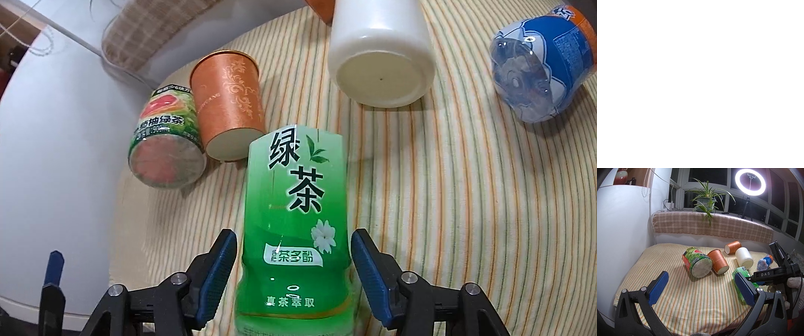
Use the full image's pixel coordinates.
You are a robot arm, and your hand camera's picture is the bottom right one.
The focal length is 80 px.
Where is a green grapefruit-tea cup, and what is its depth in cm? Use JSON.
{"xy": [698, 263], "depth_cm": 23.5}
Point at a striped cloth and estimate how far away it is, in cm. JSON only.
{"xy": [687, 297], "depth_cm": 20.0}
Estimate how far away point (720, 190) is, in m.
0.900
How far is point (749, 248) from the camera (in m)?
0.521
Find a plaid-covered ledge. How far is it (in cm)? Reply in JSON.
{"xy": [713, 226], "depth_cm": 46.2}
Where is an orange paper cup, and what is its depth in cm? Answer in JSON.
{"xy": [718, 261], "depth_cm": 27.8}
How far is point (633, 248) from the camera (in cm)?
31.9
